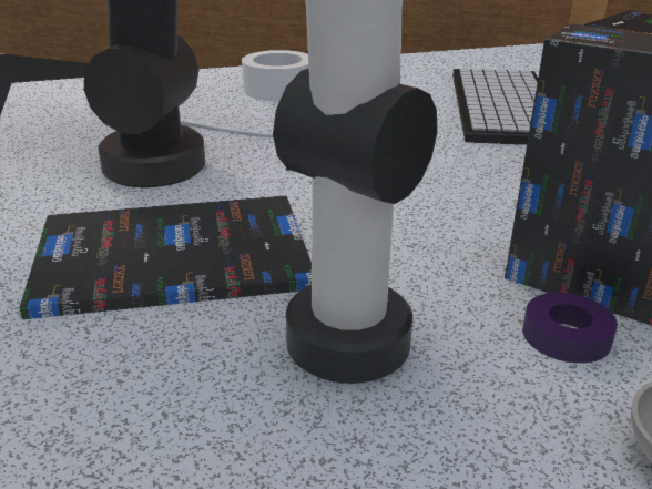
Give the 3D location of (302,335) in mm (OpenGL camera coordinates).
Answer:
(-17, -63, -481)

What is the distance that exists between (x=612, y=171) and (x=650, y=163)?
1.03 inches

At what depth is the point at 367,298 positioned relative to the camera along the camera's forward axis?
0.47 m

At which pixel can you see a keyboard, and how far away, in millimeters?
[495, 104], 980 millimeters

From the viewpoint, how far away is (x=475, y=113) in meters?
0.94

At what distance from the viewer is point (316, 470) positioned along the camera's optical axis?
41.7 centimetres

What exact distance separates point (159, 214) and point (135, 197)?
74 mm

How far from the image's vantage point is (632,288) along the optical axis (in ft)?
1.80

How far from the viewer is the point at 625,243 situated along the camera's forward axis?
53.7cm

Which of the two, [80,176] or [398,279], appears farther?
[80,176]

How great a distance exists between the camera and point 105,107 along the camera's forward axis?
0.73 metres

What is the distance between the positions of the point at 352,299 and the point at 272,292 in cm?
12.9

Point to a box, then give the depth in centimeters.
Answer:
(651, 172), 50.5 centimeters

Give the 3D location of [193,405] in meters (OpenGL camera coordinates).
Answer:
(-0.090, -0.109, -0.465)

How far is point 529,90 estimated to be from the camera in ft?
3.41

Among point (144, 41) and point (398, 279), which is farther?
point (144, 41)

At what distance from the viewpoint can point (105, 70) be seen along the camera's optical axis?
714 millimetres

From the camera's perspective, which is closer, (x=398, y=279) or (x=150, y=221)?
(x=398, y=279)

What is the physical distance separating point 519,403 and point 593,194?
174 mm
